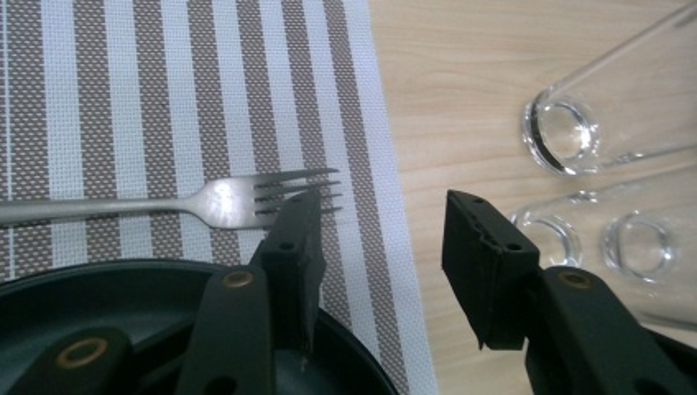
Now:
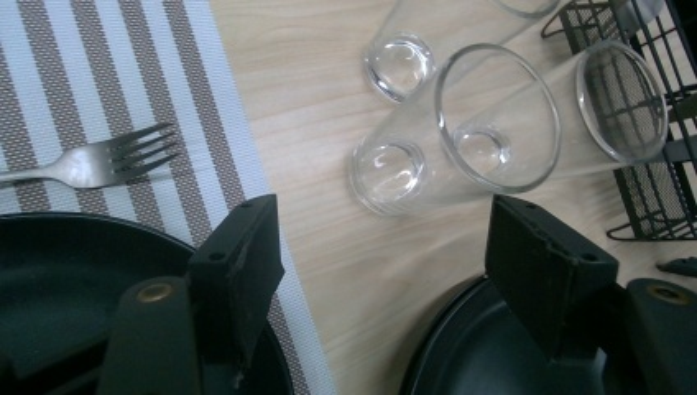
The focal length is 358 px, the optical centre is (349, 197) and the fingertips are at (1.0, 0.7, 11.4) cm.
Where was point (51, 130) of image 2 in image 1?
[197, 156]
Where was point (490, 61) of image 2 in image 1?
out of view
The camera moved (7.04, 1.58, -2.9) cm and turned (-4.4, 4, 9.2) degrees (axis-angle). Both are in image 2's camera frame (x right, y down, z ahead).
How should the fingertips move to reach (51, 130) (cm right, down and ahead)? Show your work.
In image 1: (197, 156)
Lens distortion: small
With the camera's turn undone = (197, 156) rotated by (4.4, -4, -9.2) degrees = (158, 154)
Shift in x = 158 - 51 = 107 px
Pixels from centre = 158 - 349 = -191 px
Depth = (focal length * move right - pixels from centre * move ahead) / shift = (358 * 7.04 - (-191) * (-2.9)) / 107 = (2520.32 - 553.9) / 107 = 1966.42 / 107 = 18.4 cm
Right of the camera ~ -15.5 cm
Down from the camera ~ -3.5 cm
From the fingertips = (right, down, depth) - fingertips = (-15.5, -3.5, 18.4) - (1.0, 0.7, 11.4) = (-16.5, -4.2, 7.0) cm
Between the fingers? no
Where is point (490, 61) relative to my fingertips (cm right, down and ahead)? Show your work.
In image 1: out of view, so can't triangulate
Depth ~ 15.4 cm
Right of the camera = (x - centre x) * depth / focal length = (490 - 349) * 15.4 / 358 = 6.1 cm
Down from the camera = (y - centre y) * depth / focal length = (61 - 197) * 15.4 / 358 = -5.9 cm
From the fingertips = (right, down, depth) - fingertips = (6.1, -5.9, 15.4) - (1.0, 0.7, 11.4) = (5.1, -6.6, 4.0) cm
Between the fingers? no
